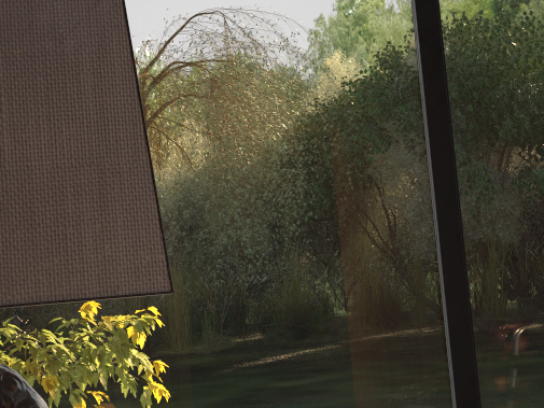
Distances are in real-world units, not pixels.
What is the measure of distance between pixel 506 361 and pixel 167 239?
0.84 metres

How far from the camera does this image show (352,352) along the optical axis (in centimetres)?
210

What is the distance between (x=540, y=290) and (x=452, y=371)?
306mm

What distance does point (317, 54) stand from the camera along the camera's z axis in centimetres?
213

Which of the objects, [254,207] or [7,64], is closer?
[7,64]

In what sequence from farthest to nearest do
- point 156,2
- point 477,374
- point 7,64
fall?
point 477,374 > point 156,2 > point 7,64

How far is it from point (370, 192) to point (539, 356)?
22.1 inches

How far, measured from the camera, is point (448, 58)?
2.26 metres

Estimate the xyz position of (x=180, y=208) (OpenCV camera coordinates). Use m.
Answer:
(-0.20, 0.01, 2.03)

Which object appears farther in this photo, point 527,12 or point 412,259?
point 527,12

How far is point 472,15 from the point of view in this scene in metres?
2.28

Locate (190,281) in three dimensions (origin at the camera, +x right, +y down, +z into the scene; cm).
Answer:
(-17, 16, 202)

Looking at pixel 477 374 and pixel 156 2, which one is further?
pixel 477 374

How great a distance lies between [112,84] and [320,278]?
1.34m

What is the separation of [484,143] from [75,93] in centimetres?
162

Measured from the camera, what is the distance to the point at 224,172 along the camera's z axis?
206cm

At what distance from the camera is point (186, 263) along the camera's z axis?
202 cm

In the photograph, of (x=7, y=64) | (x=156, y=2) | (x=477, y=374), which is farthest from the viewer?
(x=477, y=374)

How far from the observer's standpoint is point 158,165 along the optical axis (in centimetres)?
202

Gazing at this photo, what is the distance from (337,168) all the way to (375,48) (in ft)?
0.95

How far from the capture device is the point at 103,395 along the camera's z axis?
1.96 meters

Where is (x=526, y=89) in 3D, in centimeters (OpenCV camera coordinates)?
(60, -27, 230)

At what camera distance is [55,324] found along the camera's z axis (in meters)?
1.94
